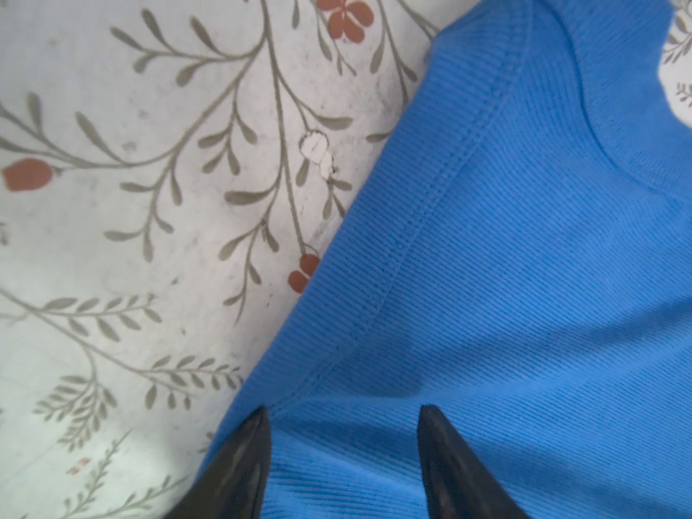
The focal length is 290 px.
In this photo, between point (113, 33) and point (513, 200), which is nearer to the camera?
point (113, 33)

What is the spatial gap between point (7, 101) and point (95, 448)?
0.304 feet

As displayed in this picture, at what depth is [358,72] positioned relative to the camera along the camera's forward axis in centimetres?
8.7

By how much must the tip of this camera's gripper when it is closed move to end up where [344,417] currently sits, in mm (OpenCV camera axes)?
(0, -1, 3)

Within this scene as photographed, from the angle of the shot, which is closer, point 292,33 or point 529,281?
point 292,33

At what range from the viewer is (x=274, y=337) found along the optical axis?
9.3cm

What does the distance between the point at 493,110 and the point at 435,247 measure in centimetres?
4.0

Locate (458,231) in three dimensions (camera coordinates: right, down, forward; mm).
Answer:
(37, -9, 95)

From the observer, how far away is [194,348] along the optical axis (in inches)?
3.57

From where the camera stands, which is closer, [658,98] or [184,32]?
[184,32]

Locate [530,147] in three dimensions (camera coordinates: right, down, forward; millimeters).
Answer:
(59, -34, 92)

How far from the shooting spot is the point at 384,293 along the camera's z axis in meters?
0.095

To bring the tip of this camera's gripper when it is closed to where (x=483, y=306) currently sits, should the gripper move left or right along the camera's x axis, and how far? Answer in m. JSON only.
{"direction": "right", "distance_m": 0.048}

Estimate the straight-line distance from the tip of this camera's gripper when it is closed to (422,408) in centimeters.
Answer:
2.5

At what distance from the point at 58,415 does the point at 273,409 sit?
2.43 inches

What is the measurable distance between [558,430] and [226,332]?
0.134m

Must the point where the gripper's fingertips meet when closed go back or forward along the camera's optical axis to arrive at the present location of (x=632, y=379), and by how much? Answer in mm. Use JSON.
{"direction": "forward", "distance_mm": 28}

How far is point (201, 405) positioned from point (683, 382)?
204mm

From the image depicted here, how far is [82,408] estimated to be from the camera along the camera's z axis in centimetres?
8.7

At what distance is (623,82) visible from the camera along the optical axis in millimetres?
93

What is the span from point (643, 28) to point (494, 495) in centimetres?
13.7

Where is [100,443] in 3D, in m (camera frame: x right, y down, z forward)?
(-0.075, 0.053, 0.089)

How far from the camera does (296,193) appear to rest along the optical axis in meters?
0.090

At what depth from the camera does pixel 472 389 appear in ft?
0.343

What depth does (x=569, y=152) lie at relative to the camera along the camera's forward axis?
0.095m
